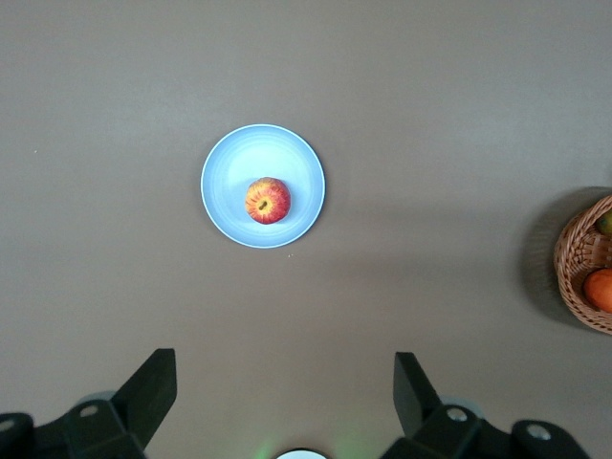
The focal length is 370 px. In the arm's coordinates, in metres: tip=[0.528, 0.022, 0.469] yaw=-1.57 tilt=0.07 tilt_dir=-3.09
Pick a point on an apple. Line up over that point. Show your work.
Apple: at (269, 198)
Going straight down, the gripper lands at: (302, 229)
Gap right in the picture ≈ -0.048 m
Gap up in the picture ≈ 0.054 m
Picture right, in the arm's axes = (cos(yaw), sin(yaw)) = (cos(-1.57), sin(-1.57)) = (0.001, -1.000)
Picture up, in the arm's axes = (-sin(yaw), cos(yaw)) = (1.000, 0.001)
Move = gap right × picture right + gap up × picture up = -0.048 × (0.001, -1.000) + 0.054 × (1.000, 0.001) = (0.054, 0.048) m
Target = tip + move = (0.528, 0.022) + (0.054, 0.048) = (0.582, 0.070) m
Length of the move = √(0.054² + 0.048²) = 0.072 m
Already lined up (within 0.02 m)? 0.072 ≥ 0.02, so no
